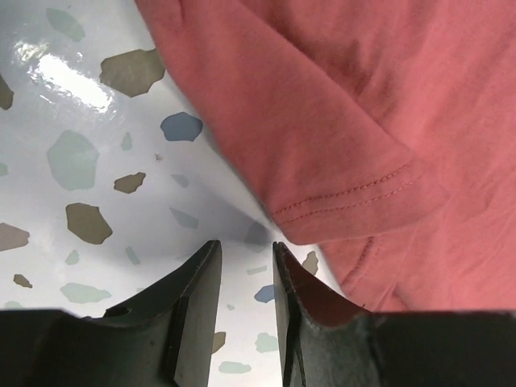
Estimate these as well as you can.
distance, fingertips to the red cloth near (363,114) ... 3.1 inches
